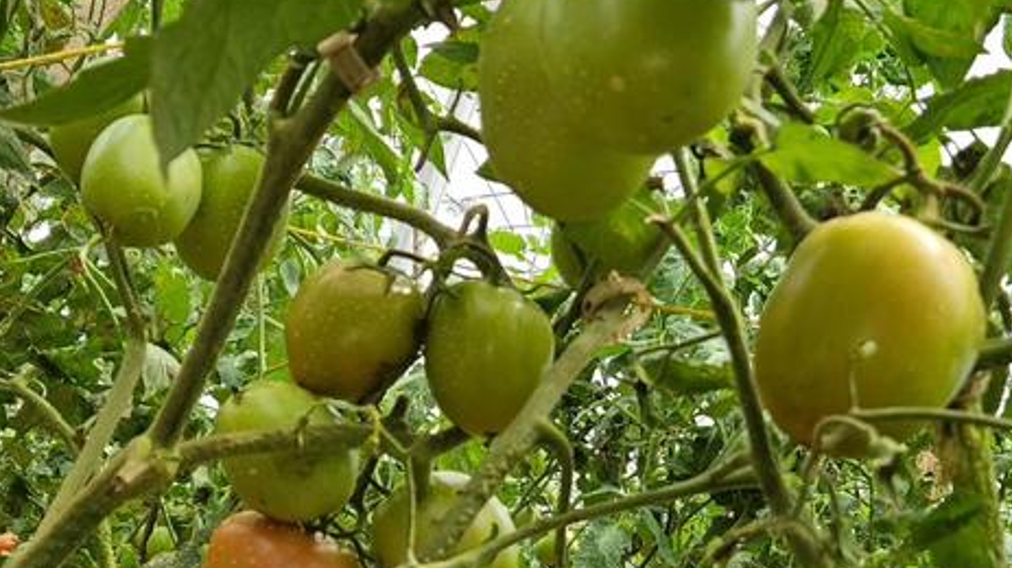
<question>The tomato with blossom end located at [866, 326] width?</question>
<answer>Roughly 57 mm.</answer>
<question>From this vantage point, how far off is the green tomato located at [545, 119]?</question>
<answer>Roughly 477 mm.</answer>
